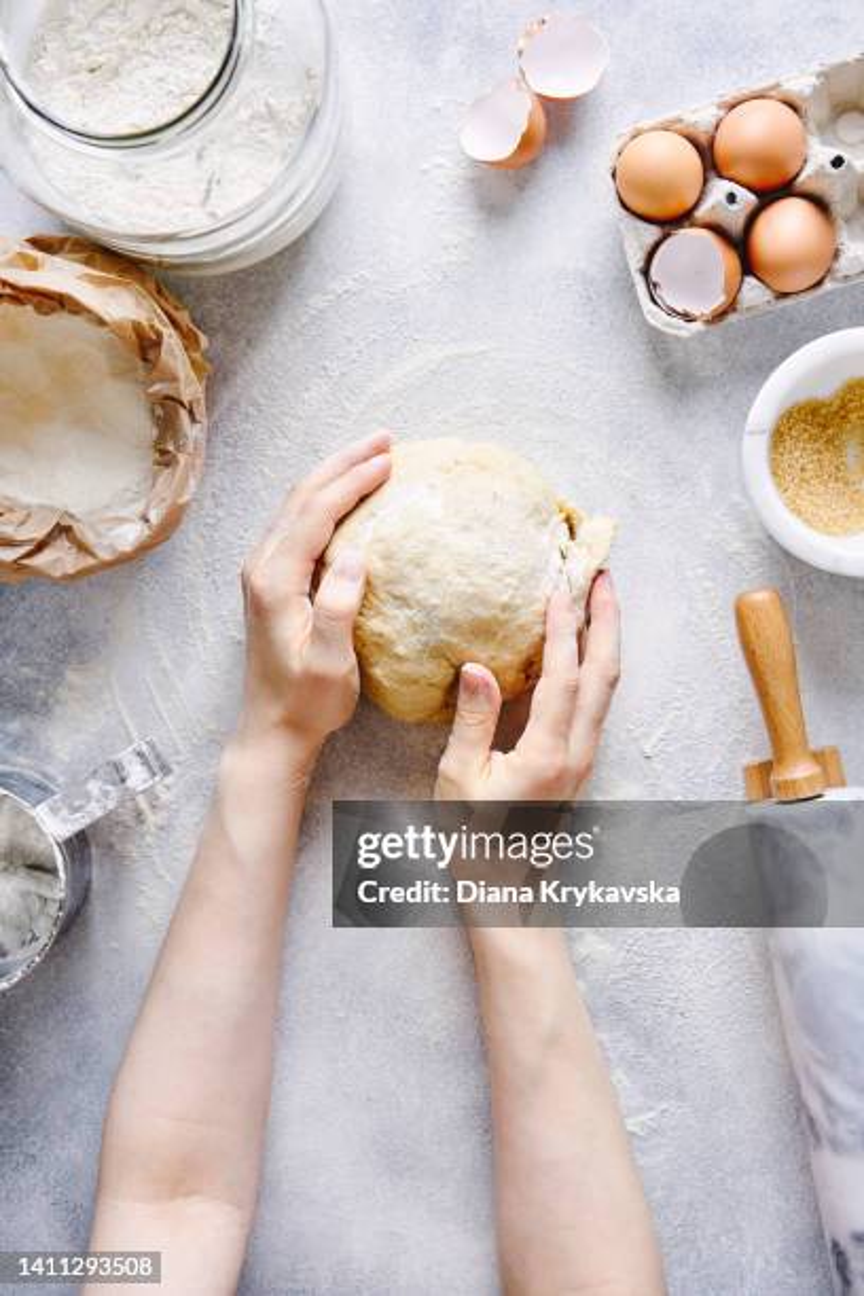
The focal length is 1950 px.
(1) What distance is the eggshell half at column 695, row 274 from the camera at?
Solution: 105.1 cm
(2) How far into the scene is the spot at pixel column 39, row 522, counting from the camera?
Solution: 105.2 cm
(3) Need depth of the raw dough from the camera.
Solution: 101.5 cm
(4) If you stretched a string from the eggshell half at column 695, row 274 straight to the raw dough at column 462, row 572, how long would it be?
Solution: 20.8 cm
